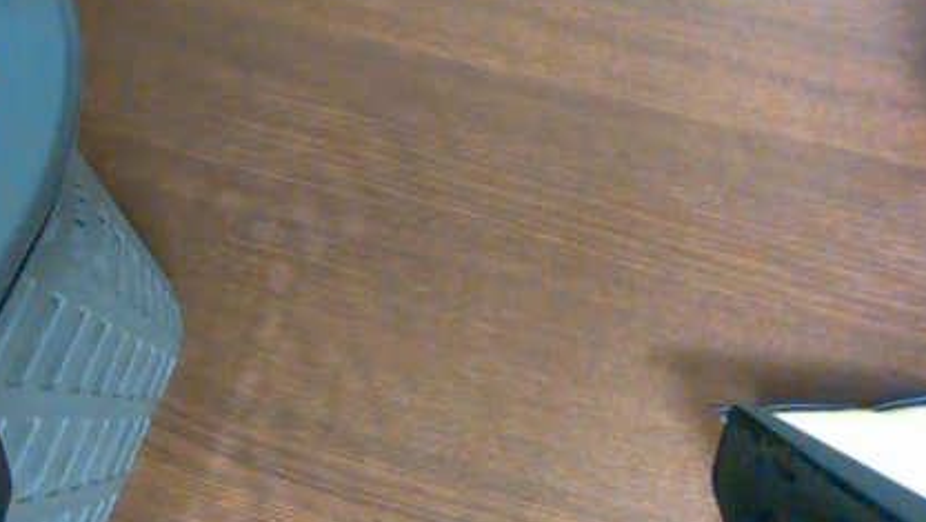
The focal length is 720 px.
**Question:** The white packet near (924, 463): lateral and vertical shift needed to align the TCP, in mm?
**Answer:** 276 mm right / 202 mm down

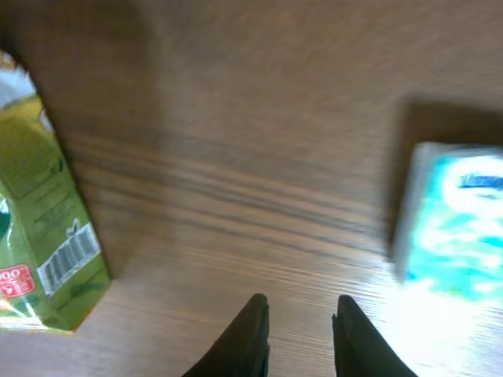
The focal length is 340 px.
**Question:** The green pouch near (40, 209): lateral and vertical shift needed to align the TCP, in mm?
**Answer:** 115 mm left / 0 mm up

